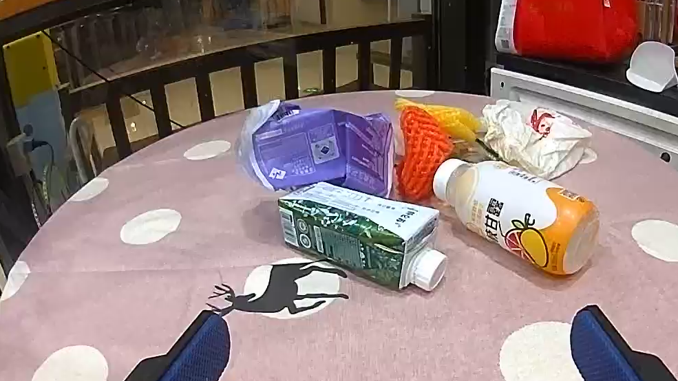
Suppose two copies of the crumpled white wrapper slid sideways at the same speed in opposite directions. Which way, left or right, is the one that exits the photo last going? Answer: left
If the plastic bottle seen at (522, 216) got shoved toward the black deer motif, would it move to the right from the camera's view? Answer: no
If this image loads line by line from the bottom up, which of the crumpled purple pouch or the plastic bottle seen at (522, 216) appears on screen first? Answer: the plastic bottle
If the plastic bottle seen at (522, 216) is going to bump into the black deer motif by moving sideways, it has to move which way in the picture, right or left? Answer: left
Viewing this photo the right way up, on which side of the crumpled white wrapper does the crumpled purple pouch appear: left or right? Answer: left
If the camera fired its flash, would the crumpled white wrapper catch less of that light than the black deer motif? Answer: yes
